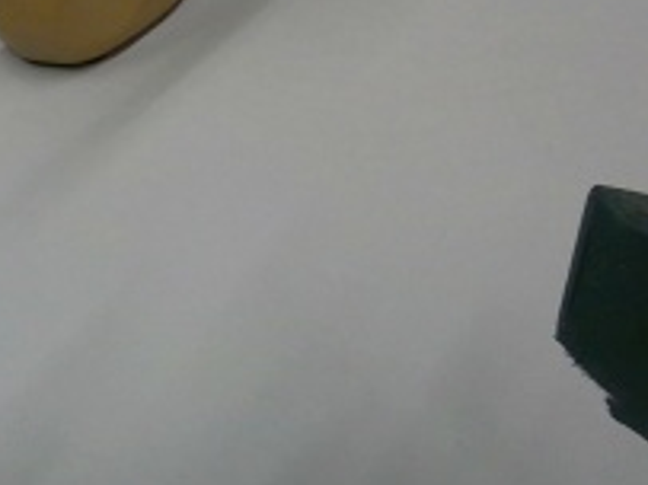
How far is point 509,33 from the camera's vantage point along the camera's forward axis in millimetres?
235

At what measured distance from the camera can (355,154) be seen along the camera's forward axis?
200mm

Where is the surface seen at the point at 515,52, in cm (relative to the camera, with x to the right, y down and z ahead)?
(5.8, -5.9, 22.7)

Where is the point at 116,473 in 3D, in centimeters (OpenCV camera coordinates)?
(-4.2, 4.7, 13.6)

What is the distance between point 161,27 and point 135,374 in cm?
15.6

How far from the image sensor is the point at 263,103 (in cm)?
22.0

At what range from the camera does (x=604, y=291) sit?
9.4cm

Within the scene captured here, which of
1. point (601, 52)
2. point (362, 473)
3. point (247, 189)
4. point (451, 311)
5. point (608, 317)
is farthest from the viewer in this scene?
point (601, 52)

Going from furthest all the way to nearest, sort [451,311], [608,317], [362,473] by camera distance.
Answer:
1. [451,311]
2. [362,473]
3. [608,317]

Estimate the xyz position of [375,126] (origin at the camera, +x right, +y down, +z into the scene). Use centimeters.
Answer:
(1.4, -3.4, 20.8)

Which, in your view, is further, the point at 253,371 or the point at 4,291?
the point at 4,291

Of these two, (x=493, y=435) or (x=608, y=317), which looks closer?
(x=608, y=317)

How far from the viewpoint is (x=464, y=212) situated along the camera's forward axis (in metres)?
0.181

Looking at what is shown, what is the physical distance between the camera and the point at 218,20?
0.847ft

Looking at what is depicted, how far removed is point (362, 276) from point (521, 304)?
0.116 ft

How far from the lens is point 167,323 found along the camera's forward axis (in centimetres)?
16.2

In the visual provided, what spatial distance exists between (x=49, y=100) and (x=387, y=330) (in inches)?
5.91

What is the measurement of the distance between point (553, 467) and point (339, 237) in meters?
0.071

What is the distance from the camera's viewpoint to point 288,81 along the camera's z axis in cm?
22.7

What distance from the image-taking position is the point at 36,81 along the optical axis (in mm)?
242

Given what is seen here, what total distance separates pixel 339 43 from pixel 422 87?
3.8 cm

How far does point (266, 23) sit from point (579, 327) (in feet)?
0.617

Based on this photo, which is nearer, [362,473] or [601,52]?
[362,473]
